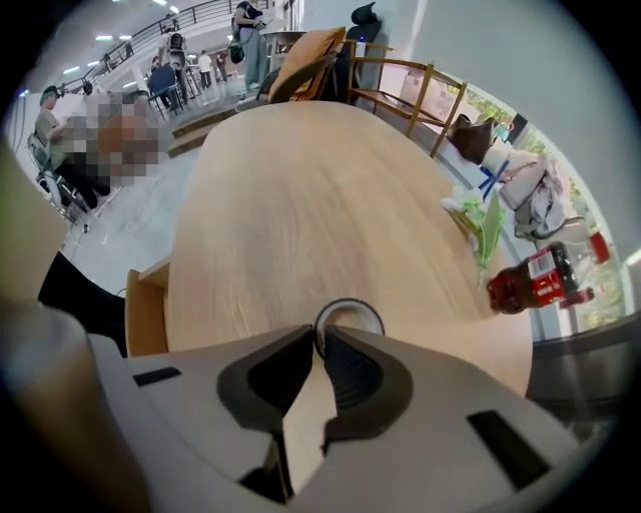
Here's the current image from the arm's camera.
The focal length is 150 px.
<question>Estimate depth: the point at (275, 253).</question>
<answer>15.5 cm</answer>
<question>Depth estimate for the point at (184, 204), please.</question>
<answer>18.2 cm</answer>
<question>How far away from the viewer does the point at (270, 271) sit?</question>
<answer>14.7 cm</answer>
